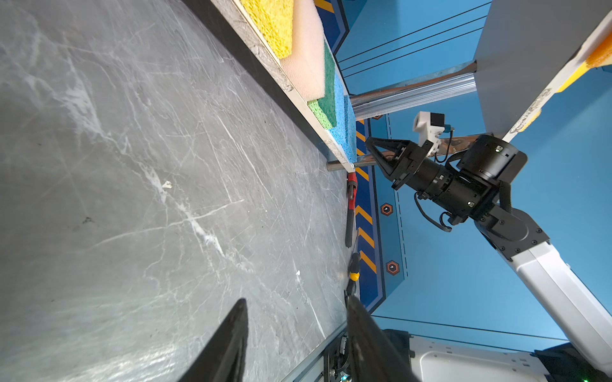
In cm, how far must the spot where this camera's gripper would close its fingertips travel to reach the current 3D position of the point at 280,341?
23.2

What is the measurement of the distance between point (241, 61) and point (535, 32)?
38.5cm

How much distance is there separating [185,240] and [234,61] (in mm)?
198

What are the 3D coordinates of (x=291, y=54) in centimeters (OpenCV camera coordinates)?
(-0.8, -12.8, 21.9)

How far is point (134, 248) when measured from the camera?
144 mm

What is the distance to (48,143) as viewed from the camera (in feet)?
0.373

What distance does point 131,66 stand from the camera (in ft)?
0.505

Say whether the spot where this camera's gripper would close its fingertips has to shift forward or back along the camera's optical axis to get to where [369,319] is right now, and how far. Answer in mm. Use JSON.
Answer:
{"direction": "back", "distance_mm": 17}

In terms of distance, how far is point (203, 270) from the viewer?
7.46 inches

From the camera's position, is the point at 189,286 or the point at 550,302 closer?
the point at 189,286

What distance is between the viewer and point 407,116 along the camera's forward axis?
87.8cm

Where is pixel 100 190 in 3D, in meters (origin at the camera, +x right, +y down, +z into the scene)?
(-0.121, 0.002, 0.131)

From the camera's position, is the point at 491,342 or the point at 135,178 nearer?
the point at 135,178

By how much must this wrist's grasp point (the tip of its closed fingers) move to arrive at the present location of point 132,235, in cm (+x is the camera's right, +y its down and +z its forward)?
(-11.2, -2.1, 4.9)

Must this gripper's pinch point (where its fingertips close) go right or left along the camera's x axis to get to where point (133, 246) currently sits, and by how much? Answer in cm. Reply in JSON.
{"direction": "left", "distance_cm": 11.1}

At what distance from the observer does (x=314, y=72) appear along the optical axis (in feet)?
0.795

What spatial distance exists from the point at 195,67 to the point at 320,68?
140mm

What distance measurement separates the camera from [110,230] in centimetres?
13.4

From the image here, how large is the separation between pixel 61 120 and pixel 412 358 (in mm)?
554

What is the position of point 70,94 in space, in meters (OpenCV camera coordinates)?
(-0.132, -0.050, 0.123)

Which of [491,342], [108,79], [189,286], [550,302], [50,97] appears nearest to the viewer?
[50,97]

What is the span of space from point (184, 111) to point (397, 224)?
2.525 ft

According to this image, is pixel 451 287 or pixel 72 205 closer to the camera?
pixel 72 205

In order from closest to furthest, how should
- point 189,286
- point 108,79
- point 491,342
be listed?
point 108,79 < point 189,286 < point 491,342

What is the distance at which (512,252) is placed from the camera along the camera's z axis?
1.059 ft

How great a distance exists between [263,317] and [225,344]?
212 mm

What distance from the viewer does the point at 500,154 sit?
332 millimetres
